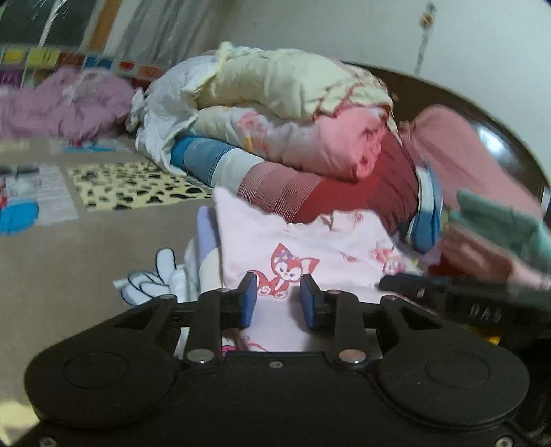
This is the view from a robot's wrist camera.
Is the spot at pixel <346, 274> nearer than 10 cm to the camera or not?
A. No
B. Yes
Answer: A
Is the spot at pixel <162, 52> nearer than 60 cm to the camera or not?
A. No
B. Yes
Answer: A
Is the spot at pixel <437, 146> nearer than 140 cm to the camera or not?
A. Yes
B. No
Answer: A
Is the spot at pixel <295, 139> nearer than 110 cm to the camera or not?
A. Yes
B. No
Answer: A
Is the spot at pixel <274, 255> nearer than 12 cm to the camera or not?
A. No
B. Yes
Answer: A
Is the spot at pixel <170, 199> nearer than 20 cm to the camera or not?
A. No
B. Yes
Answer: A
